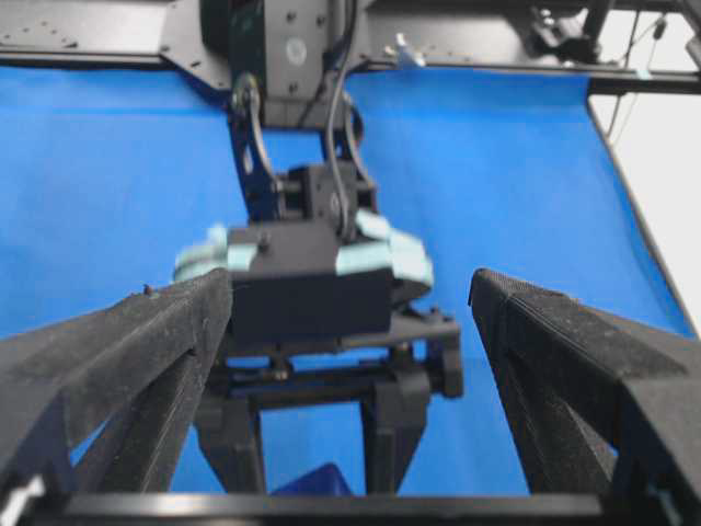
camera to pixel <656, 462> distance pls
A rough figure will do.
9 cm
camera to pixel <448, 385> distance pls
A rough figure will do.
30 cm
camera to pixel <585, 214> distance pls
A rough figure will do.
57 cm
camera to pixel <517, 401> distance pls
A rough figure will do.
13 cm
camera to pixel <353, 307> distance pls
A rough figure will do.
25 cm
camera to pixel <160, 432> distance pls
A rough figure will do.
13 cm
